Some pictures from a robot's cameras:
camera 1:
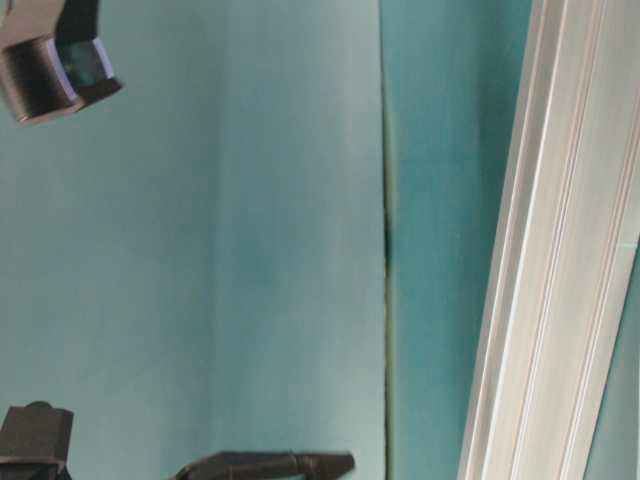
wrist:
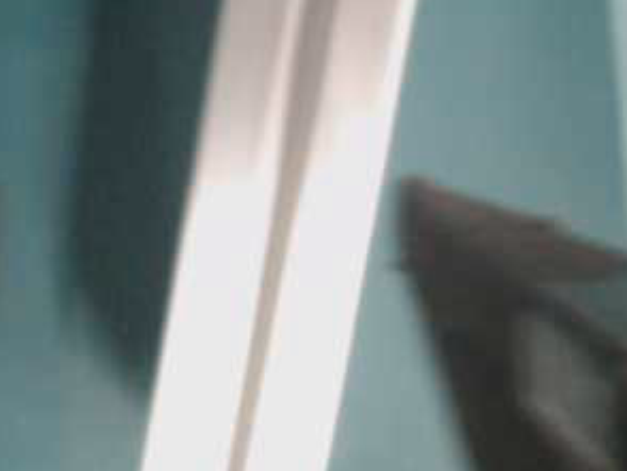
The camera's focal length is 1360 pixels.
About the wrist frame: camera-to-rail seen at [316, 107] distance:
21.4 cm
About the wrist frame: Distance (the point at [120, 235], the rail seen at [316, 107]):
8.0 cm
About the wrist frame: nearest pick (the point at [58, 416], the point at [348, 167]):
the point at [348, 167]
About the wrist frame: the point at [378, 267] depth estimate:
28.1 cm
